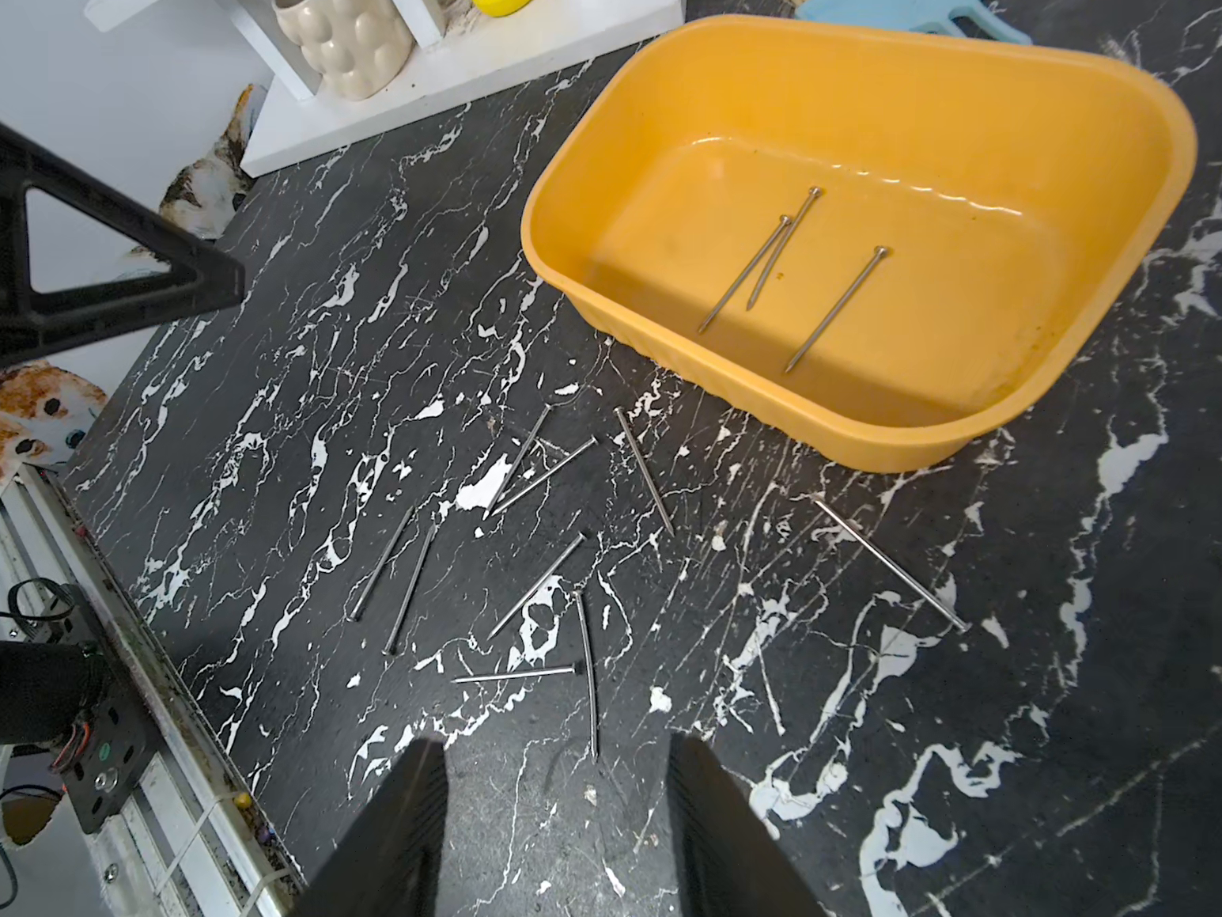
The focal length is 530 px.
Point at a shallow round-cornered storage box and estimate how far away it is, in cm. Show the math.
Pixel: (999, 160)
Edges: (628, 63), (1094, 327)
Size in the image = sqrt((1094 - 628)^2 + (327 - 63)^2) = 536 px
Real size ≈ 24.9 cm
Distance from the camera = focal length * real size / size in the image = 530 * 24.9 / 536 = 24.6 cm
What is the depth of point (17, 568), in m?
0.523
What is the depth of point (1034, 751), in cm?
19.1
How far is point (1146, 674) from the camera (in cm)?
18.6
